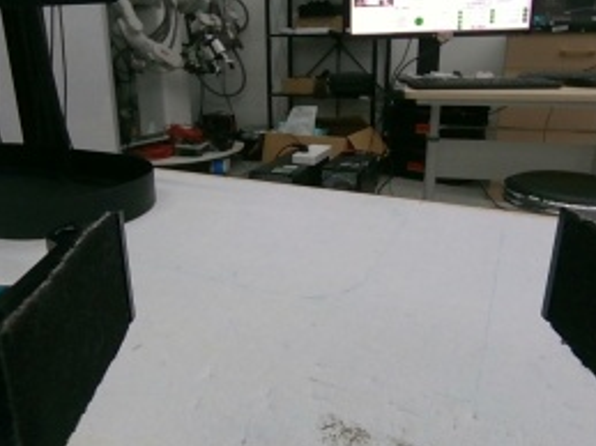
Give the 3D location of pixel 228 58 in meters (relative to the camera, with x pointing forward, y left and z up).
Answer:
(3.070, 0.429, 1.020)

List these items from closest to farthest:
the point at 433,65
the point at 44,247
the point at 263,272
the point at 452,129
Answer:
1. the point at 263,272
2. the point at 44,247
3. the point at 433,65
4. the point at 452,129

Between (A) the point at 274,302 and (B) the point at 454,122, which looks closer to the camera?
(A) the point at 274,302

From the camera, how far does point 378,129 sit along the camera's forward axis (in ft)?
10.188

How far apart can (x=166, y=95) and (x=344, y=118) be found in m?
1.077

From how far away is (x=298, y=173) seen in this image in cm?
172.9

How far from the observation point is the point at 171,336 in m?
0.239

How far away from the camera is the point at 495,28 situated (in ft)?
5.452

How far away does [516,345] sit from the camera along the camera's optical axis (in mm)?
230

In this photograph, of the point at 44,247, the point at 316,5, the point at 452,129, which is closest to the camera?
the point at 44,247

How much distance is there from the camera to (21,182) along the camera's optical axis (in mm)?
507

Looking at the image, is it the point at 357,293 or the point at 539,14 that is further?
the point at 539,14

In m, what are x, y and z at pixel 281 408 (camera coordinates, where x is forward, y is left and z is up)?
(0.191, 0.006, -0.071)

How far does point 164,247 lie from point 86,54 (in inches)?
74.42

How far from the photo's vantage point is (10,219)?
359 millimetres

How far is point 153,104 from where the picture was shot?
8.918 ft

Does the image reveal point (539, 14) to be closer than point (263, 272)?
No

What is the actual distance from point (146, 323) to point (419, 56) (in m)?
1.868

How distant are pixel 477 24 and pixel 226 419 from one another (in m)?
1.773

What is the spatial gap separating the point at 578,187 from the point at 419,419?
1.122m

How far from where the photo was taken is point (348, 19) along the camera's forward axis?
5.795ft

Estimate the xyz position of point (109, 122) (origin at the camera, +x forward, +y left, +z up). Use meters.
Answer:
(2.085, 0.800, 0.425)

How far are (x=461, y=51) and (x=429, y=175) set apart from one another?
145.2 cm
